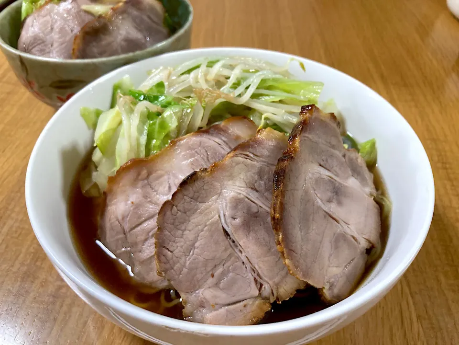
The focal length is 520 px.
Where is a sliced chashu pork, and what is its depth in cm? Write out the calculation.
Location: (324, 207)
Endpoints: (311, 105), (335, 301)
Apparent size = sqrt((335 - 311)**2 + (301 - 105)**2) = 197 px
Actual size ~ 10.1 cm
Depth = focal length * actual size / apparent size = 520 * 10.1 / 197 = 26.7 cm
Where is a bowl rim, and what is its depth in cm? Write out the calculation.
Location: (251, 328)
Endpoints: (36, 236), (423, 239)
Apparent size = sqrt((423 - 36)**2 + (239 - 236)**2) = 387 px
Actual size ~ 17.0 cm
Depth = focal length * actual size / apparent size = 520 * 17.0 / 387 = 22.8 cm
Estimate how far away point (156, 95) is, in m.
0.331
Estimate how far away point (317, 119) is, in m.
0.287
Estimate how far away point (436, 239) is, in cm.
31.6
